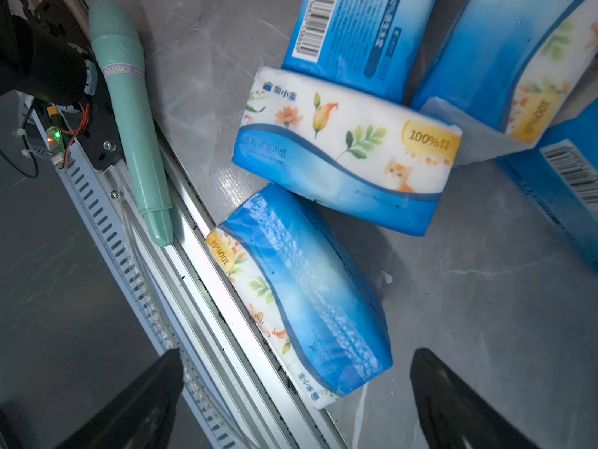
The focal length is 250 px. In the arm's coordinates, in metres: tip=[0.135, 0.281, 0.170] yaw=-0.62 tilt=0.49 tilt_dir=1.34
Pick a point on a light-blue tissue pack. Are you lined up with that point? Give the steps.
Light-blue tissue pack: pixel (309, 298)
Where the gripper would land: (320, 304)
Gap right in the picture ≈ -0.007 m
Gap up in the picture ≈ 0.004 m
Picture right, in the arm's axes = (cos(yaw), sin(yaw)) = (cos(-0.62), sin(-0.62)) = (0.814, -0.581)
Picture up, in the arm's axes = (-sin(yaw), cos(yaw)) = (0.581, 0.814)
Move = gap right * picture right + gap up * picture up = -0.007 * (0.814, -0.581) + 0.004 * (0.581, 0.814) = (-0.003, 0.007) m
Goal = tip + move = (0.135, 0.281) + (-0.003, 0.007) = (0.132, 0.288) m
Distance to move = sqrt((-0.003)^2 + 0.007^2) = 0.008 m
Lined up (within 0.02 m)? 0.008 < 0.02, so yes
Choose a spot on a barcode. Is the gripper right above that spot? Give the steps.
Barcode: pixel (316, 21)
Where the gripper would land: (320, 304)
Gap right in the picture ≈ -0.006 m
Gap up in the picture ≈ 0.177 m
Picture right, in the arm's axes = (cos(yaw), sin(yaw)) = (cos(-0.62), sin(-0.62)) = (0.814, -0.581)
Picture up, in the arm's axes = (-sin(yaw), cos(yaw)) = (0.581, 0.814)
Move = gap right * picture right + gap up * picture up = -0.006 * (0.814, -0.581) + 0.177 * (0.581, 0.814) = (0.098, 0.148) m
Goal = tip + move = (0.135, 0.281) + (0.098, 0.148) = (0.233, 0.429) m
Distance to move = sqrt(0.098^2 + 0.148^2) = 0.178 m
Lined up (within 0.02 m)? 0.178 >= 0.02, so no
